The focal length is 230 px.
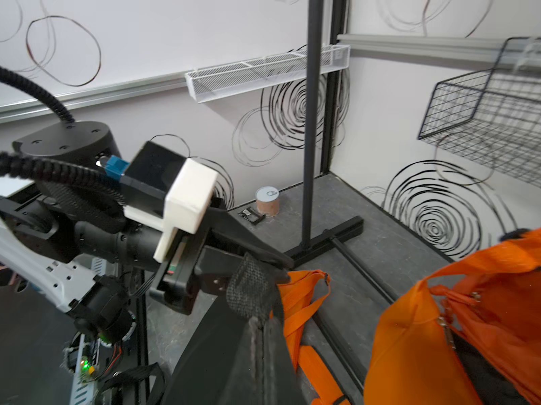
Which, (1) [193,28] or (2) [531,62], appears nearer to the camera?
(2) [531,62]

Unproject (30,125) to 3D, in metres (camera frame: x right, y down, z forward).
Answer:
(-0.531, -0.160, 0.478)

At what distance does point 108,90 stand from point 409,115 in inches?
29.15

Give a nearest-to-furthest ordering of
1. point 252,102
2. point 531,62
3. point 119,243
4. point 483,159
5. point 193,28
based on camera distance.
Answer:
1. point 119,243
2. point 531,62
3. point 483,159
4. point 193,28
5. point 252,102

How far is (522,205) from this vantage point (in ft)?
1.52

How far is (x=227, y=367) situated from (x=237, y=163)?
65.4cm

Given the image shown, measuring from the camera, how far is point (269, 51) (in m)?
0.64

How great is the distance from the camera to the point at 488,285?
23.8cm

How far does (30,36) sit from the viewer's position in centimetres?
42.0

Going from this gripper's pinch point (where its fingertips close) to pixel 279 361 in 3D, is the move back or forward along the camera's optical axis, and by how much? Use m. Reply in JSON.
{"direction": "back", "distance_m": 0.026}

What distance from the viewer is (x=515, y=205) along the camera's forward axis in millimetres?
473

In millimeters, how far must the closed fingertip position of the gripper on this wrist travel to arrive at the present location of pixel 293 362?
390

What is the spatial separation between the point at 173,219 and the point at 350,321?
0.47m

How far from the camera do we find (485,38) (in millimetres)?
420

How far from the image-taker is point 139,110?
0.57 m

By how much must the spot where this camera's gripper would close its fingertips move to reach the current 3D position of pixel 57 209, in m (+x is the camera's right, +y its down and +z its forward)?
(-0.190, -0.045, 0.102)

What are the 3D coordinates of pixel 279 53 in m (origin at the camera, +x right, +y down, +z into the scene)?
(0.023, -0.401, 0.653)

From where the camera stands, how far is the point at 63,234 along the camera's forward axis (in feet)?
0.68

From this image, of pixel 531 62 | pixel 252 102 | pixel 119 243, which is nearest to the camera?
pixel 119 243

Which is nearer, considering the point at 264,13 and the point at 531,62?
the point at 531,62

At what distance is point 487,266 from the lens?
18.6cm

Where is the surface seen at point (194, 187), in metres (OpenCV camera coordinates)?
(-0.041, -0.008, 0.122)

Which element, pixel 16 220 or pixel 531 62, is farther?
pixel 531 62

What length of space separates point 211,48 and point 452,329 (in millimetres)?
680

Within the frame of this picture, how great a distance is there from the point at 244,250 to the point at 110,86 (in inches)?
21.50

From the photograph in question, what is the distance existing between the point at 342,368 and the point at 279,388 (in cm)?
44.7

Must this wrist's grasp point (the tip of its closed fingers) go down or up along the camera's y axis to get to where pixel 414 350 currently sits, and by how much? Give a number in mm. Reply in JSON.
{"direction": "down", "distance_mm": 100}
